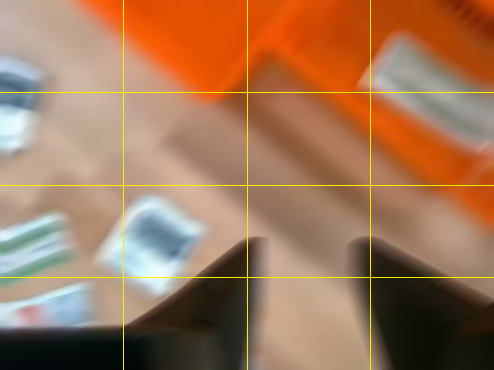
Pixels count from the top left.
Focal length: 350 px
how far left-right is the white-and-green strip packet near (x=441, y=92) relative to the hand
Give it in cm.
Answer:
right by 8.8
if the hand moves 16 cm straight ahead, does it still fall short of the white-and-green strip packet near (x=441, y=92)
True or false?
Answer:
False.
